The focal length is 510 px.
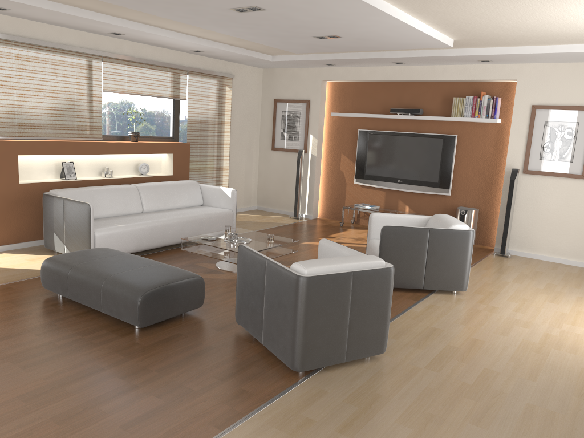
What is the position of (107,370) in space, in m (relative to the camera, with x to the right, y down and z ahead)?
(-1.13, 0.92, 3.09)

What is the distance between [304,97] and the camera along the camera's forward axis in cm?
849

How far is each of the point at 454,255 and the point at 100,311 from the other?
10.5 feet

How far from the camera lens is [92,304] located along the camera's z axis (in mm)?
3865

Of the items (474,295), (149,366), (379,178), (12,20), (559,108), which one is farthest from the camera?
(379,178)

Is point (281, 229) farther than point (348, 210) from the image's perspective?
No

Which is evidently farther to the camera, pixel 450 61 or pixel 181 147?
pixel 181 147

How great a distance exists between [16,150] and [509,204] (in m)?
5.98

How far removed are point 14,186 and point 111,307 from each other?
2733mm

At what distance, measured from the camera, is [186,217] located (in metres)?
6.17

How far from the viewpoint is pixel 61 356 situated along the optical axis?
127 inches

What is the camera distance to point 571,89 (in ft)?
20.6

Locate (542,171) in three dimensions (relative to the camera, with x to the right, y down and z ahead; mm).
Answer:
(3231, -615, 6535)

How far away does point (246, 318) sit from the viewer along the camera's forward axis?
3661mm

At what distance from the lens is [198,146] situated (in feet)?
25.9

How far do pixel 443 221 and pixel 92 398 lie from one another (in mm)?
3624

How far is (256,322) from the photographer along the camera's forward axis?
3.51 meters

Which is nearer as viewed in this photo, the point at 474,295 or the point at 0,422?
the point at 0,422

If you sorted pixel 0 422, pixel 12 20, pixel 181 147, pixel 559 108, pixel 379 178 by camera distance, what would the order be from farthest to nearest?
1. pixel 379 178
2. pixel 181 147
3. pixel 559 108
4. pixel 12 20
5. pixel 0 422

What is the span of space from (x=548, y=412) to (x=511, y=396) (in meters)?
0.22

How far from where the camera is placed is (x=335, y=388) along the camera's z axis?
3.04 metres

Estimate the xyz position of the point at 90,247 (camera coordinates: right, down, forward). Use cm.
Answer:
(-204, 29, 512)

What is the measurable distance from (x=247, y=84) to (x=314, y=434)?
7013mm
